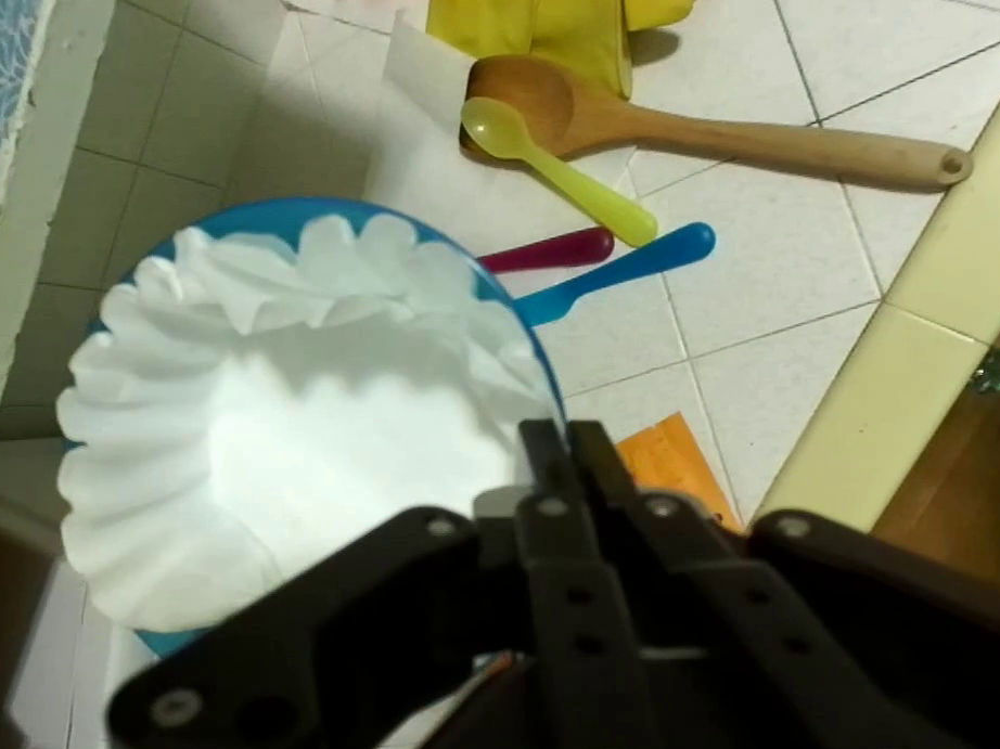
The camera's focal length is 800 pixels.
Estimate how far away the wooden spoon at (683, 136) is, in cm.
47.9
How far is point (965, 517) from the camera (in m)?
1.149
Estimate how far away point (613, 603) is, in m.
0.096
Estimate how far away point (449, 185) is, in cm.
57.4
